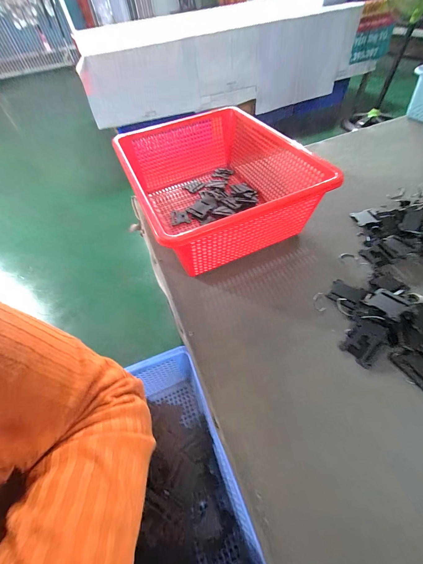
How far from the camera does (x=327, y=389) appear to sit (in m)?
0.291

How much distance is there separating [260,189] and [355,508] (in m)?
0.555

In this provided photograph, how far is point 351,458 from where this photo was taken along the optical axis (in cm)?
25.2

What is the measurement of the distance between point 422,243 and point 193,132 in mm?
546

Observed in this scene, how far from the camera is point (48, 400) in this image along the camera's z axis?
14.3 cm

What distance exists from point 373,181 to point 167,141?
508 millimetres

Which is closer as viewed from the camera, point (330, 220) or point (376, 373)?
point (376, 373)

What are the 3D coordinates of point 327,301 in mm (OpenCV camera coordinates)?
(188, 31, 364)

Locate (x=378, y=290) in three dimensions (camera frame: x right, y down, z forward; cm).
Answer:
(26.4, 1.3, 35.5)

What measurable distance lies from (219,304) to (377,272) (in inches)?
10.84

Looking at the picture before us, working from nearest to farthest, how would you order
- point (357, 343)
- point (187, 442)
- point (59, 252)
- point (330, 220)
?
point (357, 343)
point (187, 442)
point (330, 220)
point (59, 252)

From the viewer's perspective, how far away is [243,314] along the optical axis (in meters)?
0.358

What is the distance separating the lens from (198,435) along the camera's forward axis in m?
0.371

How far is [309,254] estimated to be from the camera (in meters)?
0.430

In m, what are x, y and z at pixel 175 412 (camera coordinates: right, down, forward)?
(-0.064, 0.233, 0.402)

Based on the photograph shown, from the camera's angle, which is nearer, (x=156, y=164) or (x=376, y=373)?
(x=376, y=373)

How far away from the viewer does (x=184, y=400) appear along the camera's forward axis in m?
0.414

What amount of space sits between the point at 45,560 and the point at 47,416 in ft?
0.216

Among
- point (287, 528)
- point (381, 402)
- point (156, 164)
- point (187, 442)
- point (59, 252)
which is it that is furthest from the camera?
point (59, 252)

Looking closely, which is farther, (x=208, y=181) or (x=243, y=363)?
(x=208, y=181)

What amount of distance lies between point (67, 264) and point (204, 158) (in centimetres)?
137.2

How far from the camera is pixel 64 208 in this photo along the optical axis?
1594mm

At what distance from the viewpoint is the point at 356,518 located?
0.228m
